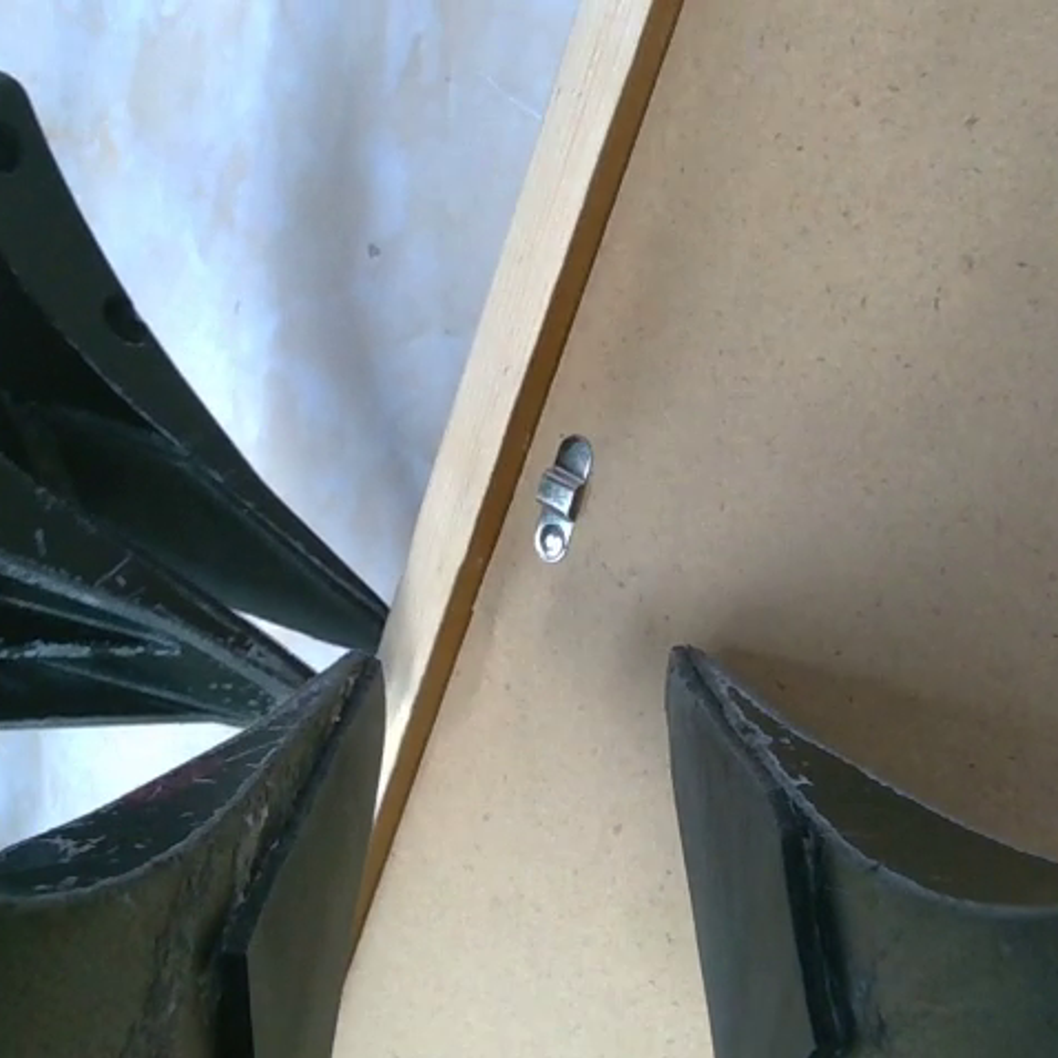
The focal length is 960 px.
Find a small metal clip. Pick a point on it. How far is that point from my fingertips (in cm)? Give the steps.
Where the fingertips would meet: pixel (526, 670), depth ≈ 14.9 cm
Small metal clip: pixel (561, 485), depth ≈ 16.9 cm
Forward = object depth - fingertip depth = 16.9 - 14.9 = 2.0 cm
Right of the fingertips ≈ 0.6 cm
Down from the fingertips ≈ -3.0 cm
Straight-line distance = √(forward² + right² + down²) = √(2.0² + 0.6² + (-3.0)²) = 3.7 cm
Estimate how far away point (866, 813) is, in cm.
8.5
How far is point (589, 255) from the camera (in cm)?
16.1
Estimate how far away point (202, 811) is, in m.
0.085
